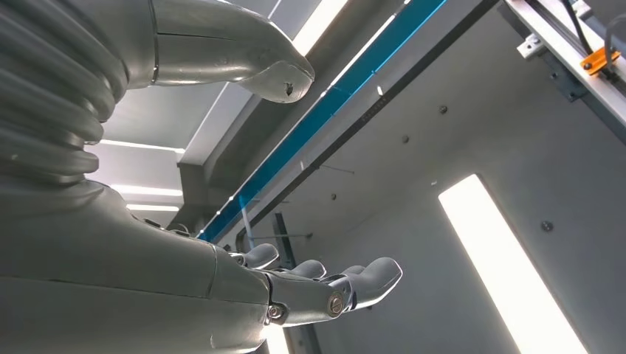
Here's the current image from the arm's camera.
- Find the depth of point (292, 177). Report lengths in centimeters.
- Approximately 191.0 centimeters.
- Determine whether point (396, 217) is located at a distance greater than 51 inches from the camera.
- Yes.
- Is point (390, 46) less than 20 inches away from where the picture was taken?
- No.
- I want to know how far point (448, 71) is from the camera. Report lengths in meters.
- Approximately 1.723 meters.
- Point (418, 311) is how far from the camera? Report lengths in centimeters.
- Approximately 170.6 centimeters.
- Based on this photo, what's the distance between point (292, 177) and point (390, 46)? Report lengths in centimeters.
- Approximately 90.0 centimeters.
